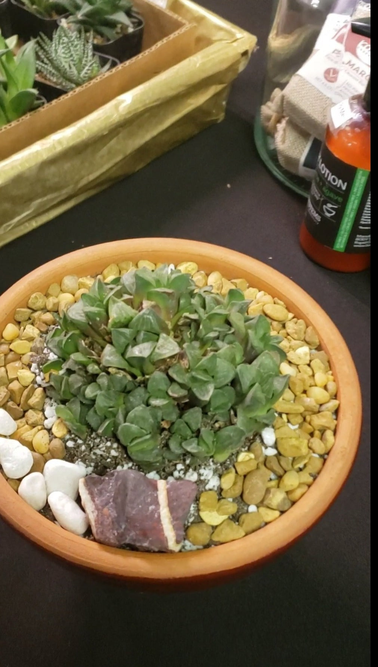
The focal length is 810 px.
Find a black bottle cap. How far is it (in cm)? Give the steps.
Position in the image: (365, 33)
Edges: (361, 18), (369, 112)
Apparent size = √((369 - 361)² + (112 - 18)²) = 94 px
Actual size ≈ 6.4 cm
Depth = focal length × actual size / apparent size = 810 × 6.4 / 94 = 55.1 cm
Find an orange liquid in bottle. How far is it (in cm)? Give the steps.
Position in the image: (353, 156)
Edges: (330, 268), (358, 96)
Apparent size = √((358 - 330)² + (268 - 96)²) = 174 px
Actual size ≈ 12.9 cm
Depth = focal length × actual size / apparent size = 810 × 12.9 / 174 = 60.1 cm
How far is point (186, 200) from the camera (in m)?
0.742
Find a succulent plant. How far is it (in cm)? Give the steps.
Position in the image: (165, 367)
Edges: (46, 343), (285, 387)
Apparent size = √((285 - 46)² + (387 - 343)²) = 243 px
Actual size ≈ 13.1 cm
Depth = focal length × actual size / apparent size = 810 × 13.1 / 243 = 43.7 cm
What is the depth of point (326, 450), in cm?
47.6
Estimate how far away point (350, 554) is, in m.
0.553
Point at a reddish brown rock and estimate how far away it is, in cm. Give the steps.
Position in the image: (137, 509)
Edges: (82, 499), (185, 518)
Apparent size = √((185 - 82)² + (518 - 499)²) = 105 px
Actual size ≈ 5.5 cm
Depth = focal length × actual size / apparent size = 810 × 5.5 / 105 = 42.4 cm
